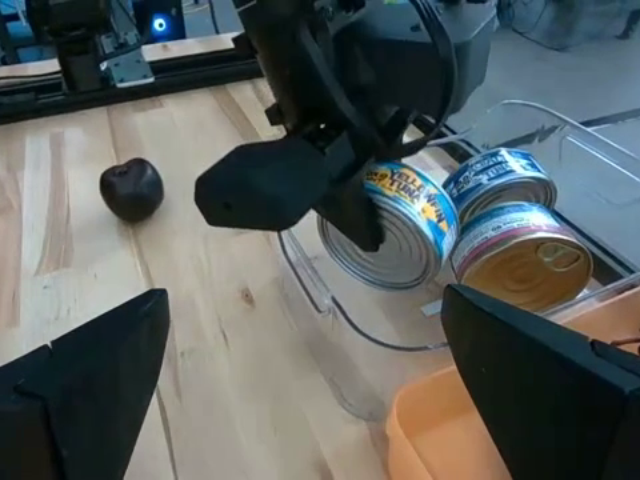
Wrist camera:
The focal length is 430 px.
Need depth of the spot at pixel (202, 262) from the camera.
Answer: 36.6 centimetres
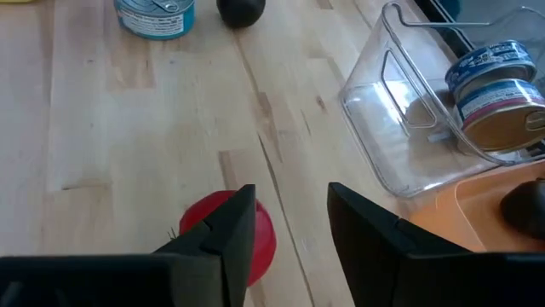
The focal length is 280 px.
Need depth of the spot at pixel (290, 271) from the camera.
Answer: 22.1 centimetres
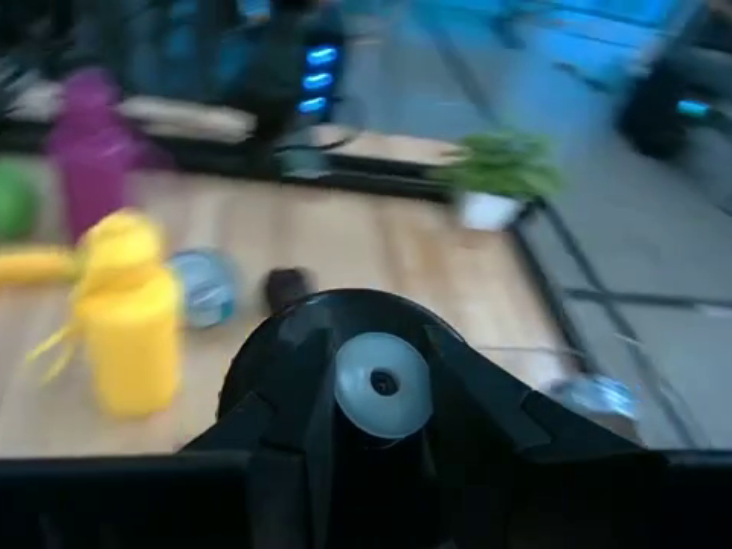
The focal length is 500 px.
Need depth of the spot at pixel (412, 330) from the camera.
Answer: 11.7 centimetres
